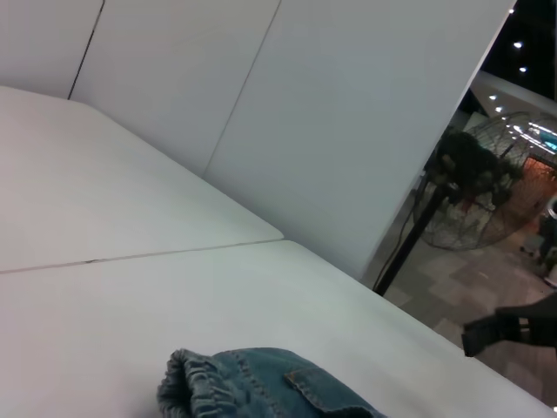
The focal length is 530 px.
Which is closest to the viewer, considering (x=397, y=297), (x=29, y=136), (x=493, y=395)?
(x=493, y=395)

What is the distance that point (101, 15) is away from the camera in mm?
1183

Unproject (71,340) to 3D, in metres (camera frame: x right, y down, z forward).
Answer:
(-0.159, 0.102, 0.424)

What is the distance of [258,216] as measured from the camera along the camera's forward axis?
104.0 cm

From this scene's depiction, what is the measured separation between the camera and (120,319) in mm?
481

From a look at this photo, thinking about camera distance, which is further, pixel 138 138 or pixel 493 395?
pixel 138 138

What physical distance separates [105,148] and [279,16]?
0.408 m

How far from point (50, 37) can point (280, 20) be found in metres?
0.481

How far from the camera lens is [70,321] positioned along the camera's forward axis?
0.445 meters

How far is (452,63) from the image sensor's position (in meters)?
0.894

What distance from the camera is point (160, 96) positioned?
113.2cm

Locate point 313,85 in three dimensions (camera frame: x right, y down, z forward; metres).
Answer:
(0.077, -0.235, 0.988)

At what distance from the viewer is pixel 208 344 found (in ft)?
1.669

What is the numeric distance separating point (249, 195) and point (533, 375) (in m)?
2.724

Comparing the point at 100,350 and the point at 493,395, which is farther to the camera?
the point at 493,395

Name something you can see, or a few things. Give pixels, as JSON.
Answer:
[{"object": "shorts", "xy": [261, 387]}, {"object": "stand", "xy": [452, 183]}]

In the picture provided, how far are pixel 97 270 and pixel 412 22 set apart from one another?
0.677 m

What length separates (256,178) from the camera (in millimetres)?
1039
